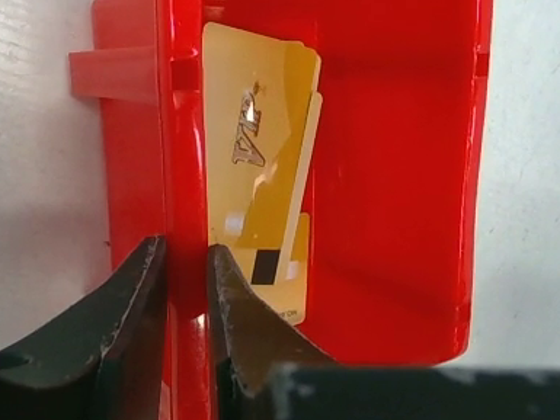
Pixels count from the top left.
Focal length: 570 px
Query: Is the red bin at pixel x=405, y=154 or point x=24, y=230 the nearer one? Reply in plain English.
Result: Comparing the red bin at pixel x=405, y=154 with point x=24, y=230, the nearer to the camera is point x=24, y=230.
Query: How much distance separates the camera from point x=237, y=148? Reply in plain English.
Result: The depth at point x=237, y=148 is 19.9cm.
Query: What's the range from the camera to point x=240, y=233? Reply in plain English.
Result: Point x=240, y=233 lies at roughly 20.7cm from the camera.
